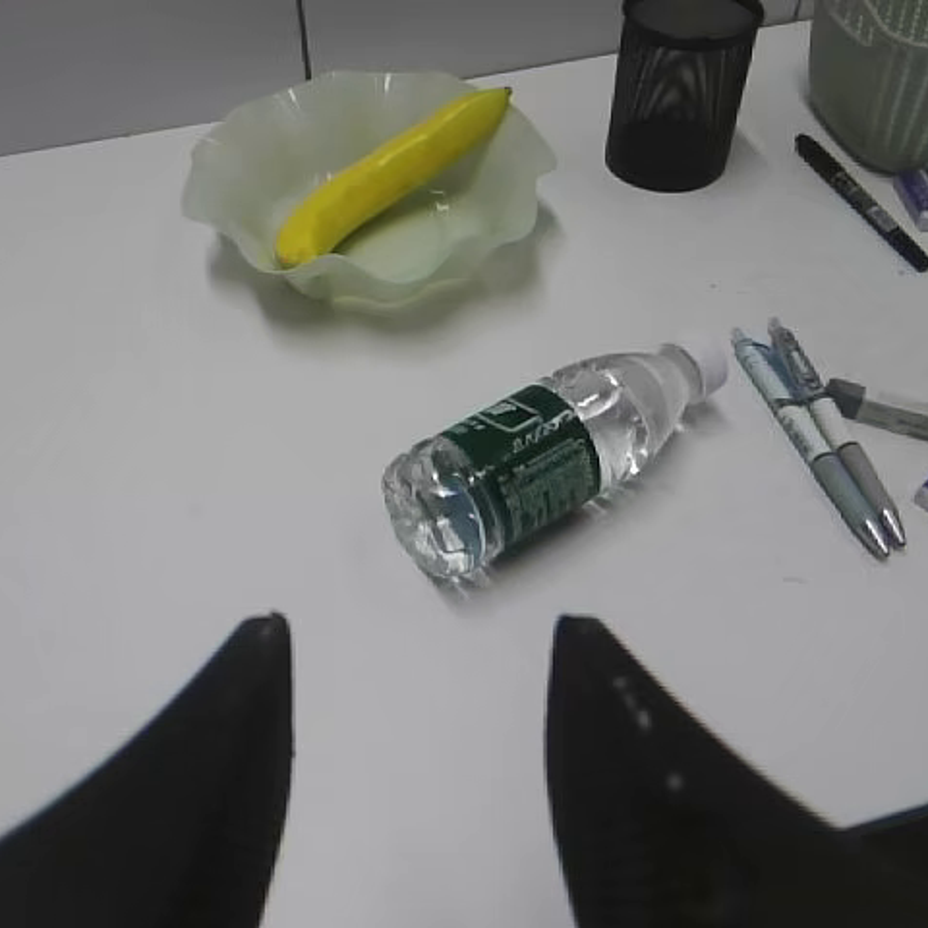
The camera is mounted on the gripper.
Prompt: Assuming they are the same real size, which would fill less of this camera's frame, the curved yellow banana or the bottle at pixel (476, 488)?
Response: the curved yellow banana

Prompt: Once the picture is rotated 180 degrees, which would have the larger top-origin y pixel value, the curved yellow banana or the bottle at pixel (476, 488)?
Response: the curved yellow banana

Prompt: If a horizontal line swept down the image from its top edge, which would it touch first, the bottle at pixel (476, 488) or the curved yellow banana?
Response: the curved yellow banana

